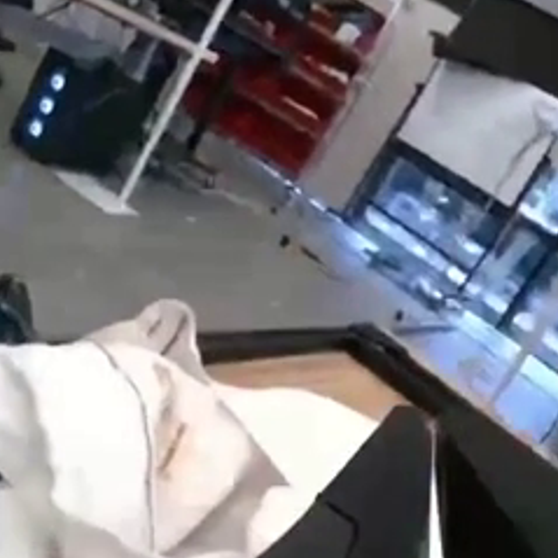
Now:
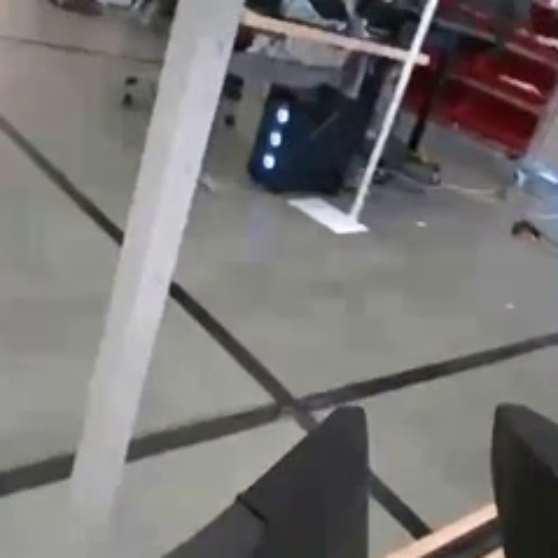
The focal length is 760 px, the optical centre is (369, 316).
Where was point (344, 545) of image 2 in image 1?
on the gripper
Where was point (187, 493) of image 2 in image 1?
out of view
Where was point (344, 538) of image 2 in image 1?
on the gripper
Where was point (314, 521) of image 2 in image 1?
on the gripper
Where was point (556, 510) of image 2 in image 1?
on the gripper
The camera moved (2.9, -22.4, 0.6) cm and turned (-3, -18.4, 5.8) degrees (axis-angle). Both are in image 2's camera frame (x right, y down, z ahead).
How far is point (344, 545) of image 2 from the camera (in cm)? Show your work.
In image 1: it moves with the camera, so can't triangulate
Estimated depth ≈ 7.3 cm
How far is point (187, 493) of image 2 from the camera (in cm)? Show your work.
In image 1: out of view, so can't triangulate
Estimated depth ≈ 192.8 cm
